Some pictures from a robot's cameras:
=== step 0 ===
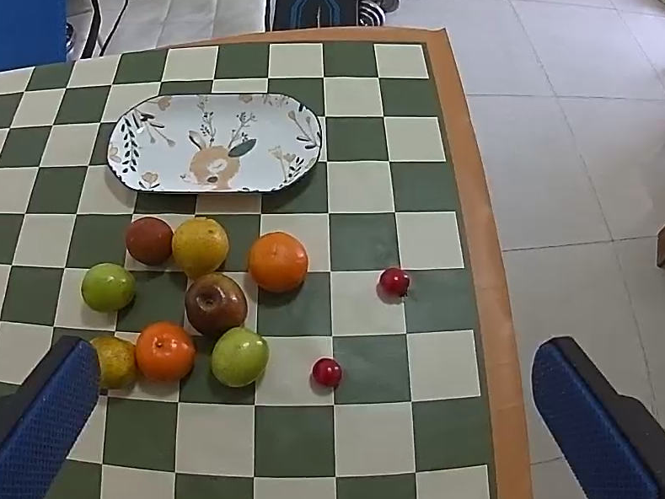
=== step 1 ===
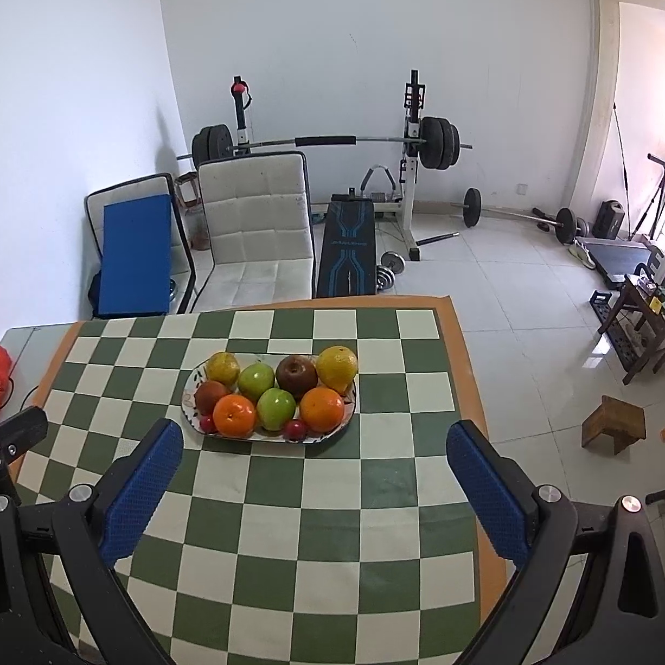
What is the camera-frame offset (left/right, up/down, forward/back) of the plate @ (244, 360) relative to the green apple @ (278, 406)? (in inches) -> 3 inches to the left, then 2 inches up, then 4 inches forward
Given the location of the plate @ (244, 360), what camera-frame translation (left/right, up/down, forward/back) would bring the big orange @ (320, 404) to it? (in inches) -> 5 inches to the left, then 2 inches up, then 4 inches forward
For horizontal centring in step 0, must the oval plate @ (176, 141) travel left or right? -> Right
